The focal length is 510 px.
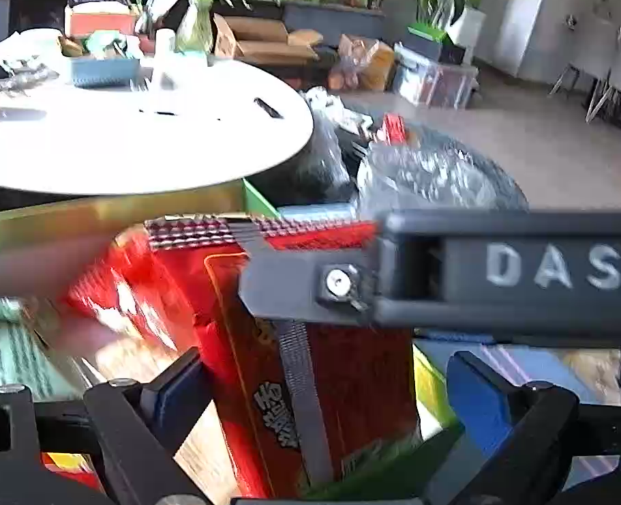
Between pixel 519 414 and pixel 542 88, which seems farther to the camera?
pixel 542 88

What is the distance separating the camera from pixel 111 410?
8.8cm

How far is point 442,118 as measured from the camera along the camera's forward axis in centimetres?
251.9

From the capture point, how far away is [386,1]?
2624 millimetres

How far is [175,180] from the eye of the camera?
610 mm

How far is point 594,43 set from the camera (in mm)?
3446

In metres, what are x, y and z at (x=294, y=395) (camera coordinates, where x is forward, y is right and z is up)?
(0.139, -0.004, -0.040)

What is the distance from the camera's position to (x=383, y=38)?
2684 mm

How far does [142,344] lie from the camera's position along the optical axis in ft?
0.767

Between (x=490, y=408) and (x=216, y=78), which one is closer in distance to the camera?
(x=490, y=408)

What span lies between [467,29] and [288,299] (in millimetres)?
3109

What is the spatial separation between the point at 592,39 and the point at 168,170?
408.8 centimetres

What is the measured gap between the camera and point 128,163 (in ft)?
2.040

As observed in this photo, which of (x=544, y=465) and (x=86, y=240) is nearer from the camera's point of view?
(x=544, y=465)

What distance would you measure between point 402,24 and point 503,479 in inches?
118.21

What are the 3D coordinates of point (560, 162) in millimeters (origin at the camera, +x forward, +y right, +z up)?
(2530, 1360, 489)

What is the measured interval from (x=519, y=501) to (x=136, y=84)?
93.1cm

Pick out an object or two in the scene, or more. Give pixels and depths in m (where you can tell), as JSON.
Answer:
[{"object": "white round table", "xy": [111, 138], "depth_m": 0.670}, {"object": "green box", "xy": [9, 227], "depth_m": 0.233}, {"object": "red snack bag", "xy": [329, 384]}]
